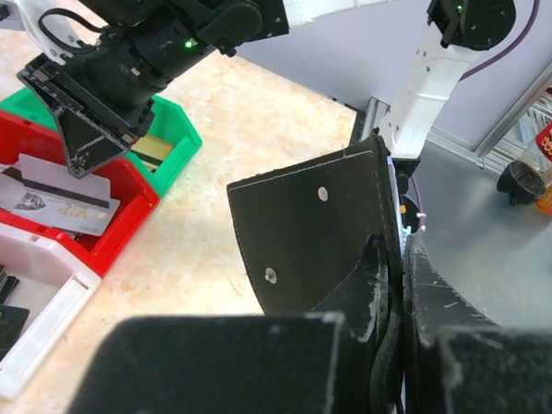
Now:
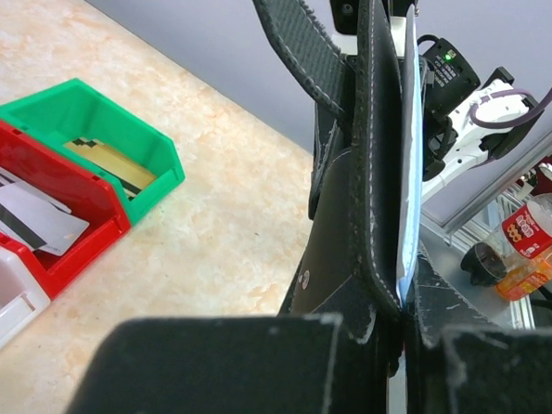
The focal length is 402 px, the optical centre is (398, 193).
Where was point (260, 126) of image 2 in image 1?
[269, 77]
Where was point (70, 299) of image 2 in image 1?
[119, 274]
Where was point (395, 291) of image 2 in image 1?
moved
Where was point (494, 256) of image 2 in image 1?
[531, 173]
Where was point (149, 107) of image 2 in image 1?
hidden
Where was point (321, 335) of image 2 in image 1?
on the gripper
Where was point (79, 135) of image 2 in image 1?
hidden
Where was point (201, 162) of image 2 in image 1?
[216, 124]
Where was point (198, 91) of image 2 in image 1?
hidden
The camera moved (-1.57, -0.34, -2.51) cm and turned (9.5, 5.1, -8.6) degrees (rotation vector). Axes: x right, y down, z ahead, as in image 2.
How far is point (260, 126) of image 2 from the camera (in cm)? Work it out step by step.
Same point in image 1: (269, 77)
Lens distortion: small
Without the rotation = (269, 77) rotated by (-9.5, -5.1, 8.6) degrees = (248, 124)
Parallax in x = 248 − 260 = -12 px
Pixels from centre = 248 − 398 = -150 px
Depth = (focal length × move right − pixels from centre × move ahead) ÷ parallax = (402 × (-1.57) − (-150) × (-2.51)) ÷ (-12) = (-631.14 − 376.5) ÷ (-12) = -1007.64 ÷ (-12) = 84.0 cm
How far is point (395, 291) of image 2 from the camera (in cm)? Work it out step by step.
Same point in image 1: it moved, so can't triangulate
Depth ≈ 9.3 cm
